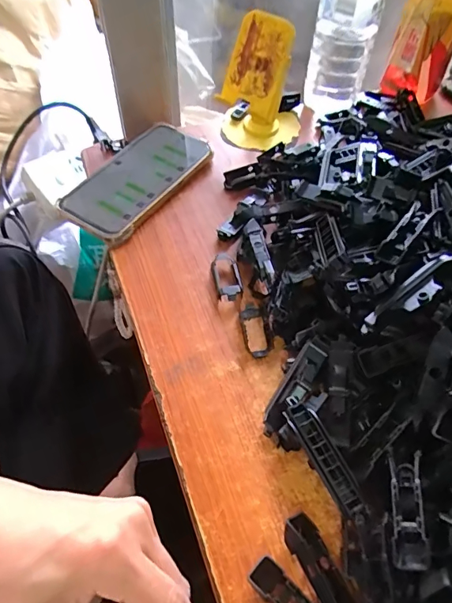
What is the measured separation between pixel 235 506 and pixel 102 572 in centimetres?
12.2

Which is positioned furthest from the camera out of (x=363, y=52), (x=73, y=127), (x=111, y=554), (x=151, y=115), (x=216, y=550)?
(x=73, y=127)

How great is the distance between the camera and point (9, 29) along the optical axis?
23.77 inches

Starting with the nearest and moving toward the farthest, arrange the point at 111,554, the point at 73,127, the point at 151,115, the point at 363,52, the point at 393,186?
the point at 111,554 → the point at 393,186 → the point at 363,52 → the point at 151,115 → the point at 73,127

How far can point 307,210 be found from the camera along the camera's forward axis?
1.315 feet

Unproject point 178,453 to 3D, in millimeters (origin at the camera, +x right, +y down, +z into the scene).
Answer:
(-33, 106, 312)

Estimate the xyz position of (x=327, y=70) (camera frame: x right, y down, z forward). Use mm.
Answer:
(115, -261, 506)

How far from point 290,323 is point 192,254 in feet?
0.387

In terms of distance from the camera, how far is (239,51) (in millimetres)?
469

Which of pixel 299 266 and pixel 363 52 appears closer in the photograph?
pixel 299 266

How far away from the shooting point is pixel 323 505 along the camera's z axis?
29.4 centimetres

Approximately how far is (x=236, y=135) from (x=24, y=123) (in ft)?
0.993

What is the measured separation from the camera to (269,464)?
309mm

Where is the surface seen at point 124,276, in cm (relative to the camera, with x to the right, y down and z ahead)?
(-9.2, -2.2, 40.4)

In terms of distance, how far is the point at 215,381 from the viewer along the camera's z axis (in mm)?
343

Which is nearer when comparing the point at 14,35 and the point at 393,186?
the point at 393,186

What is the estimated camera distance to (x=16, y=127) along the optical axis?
2.022ft

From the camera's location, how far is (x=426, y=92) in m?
0.565

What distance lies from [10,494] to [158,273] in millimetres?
225

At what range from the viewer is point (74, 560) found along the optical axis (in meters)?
0.187

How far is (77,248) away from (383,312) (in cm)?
43.1

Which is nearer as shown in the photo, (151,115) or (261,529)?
(261,529)

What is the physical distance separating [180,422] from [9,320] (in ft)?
0.560
